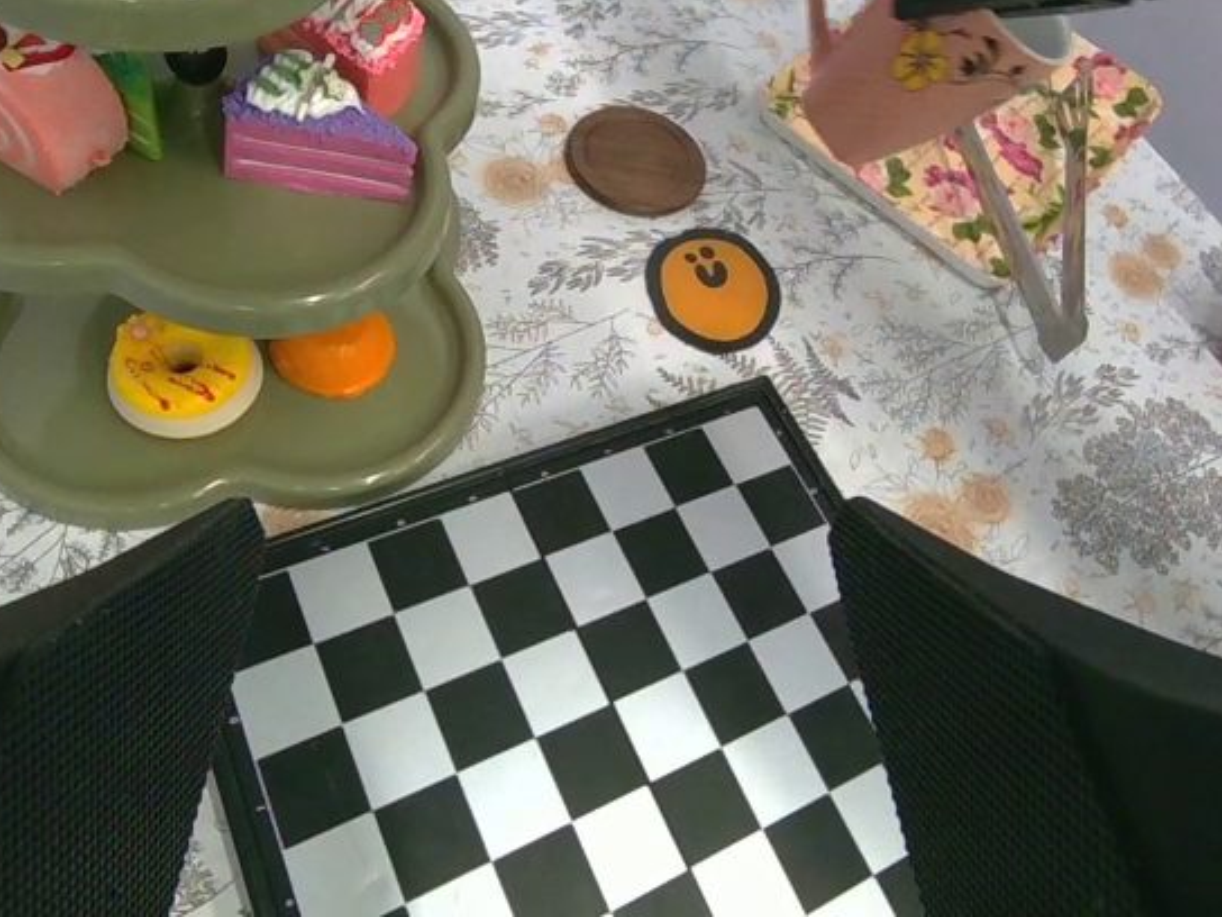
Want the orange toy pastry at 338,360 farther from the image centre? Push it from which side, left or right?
right
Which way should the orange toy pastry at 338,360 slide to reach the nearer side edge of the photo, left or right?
left
